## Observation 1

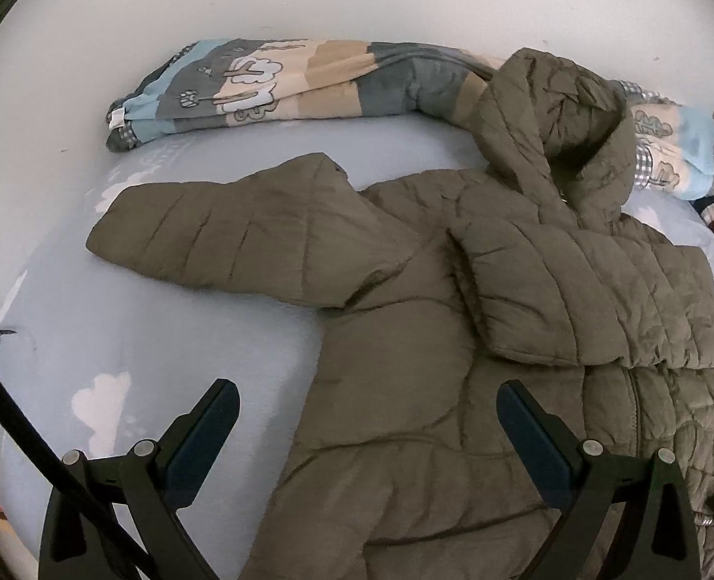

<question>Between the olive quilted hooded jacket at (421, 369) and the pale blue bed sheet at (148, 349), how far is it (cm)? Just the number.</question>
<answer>23.7</answer>
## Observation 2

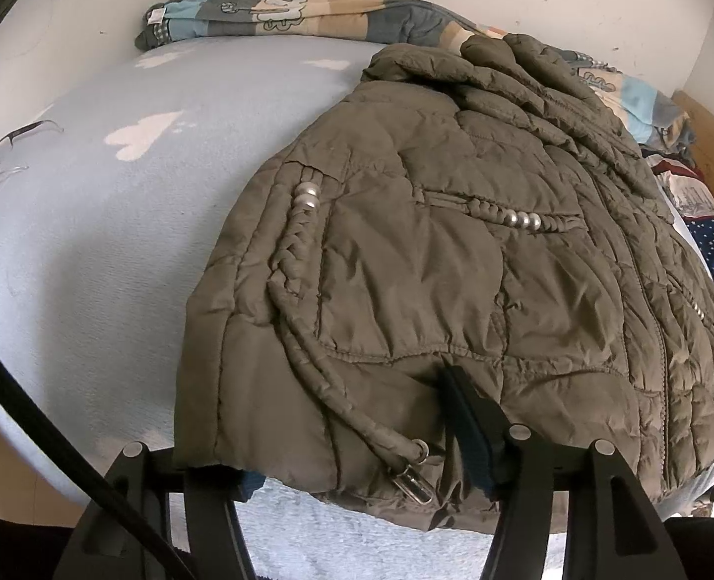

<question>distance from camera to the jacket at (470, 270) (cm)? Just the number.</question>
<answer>13.3</answer>
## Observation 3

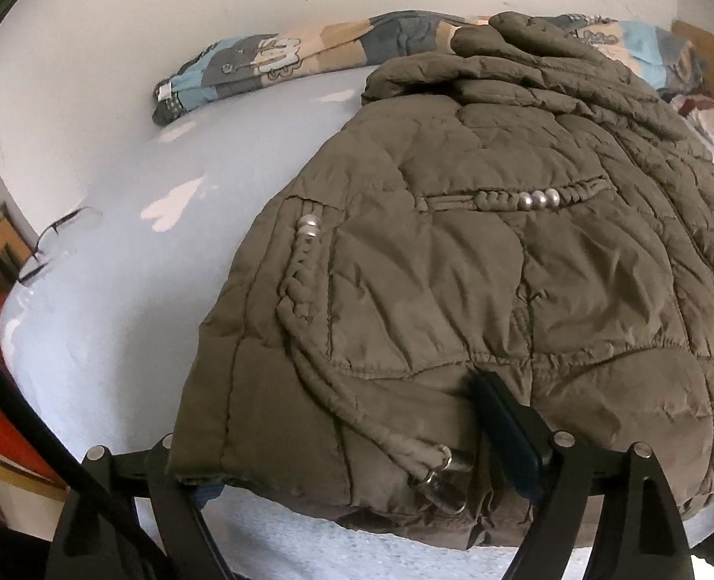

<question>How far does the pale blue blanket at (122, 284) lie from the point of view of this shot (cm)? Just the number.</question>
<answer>21.5</answer>
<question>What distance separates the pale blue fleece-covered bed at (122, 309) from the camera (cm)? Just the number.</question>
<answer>19.5</answer>
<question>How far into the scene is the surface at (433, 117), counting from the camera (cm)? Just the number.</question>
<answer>21.3</answer>
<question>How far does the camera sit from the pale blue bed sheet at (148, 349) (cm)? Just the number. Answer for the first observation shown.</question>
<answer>23.0</answer>
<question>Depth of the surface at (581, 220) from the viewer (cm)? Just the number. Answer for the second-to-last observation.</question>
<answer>17.3</answer>
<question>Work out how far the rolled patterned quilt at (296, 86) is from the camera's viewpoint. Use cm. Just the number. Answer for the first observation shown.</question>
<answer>46.3</answer>
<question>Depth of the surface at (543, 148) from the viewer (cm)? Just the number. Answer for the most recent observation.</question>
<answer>16.6</answer>
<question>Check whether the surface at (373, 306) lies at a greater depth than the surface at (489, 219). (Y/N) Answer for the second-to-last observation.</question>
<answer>N</answer>
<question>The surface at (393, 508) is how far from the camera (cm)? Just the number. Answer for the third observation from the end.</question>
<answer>13.0</answer>
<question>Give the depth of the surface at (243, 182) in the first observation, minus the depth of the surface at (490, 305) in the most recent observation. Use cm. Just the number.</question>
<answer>22.5</answer>
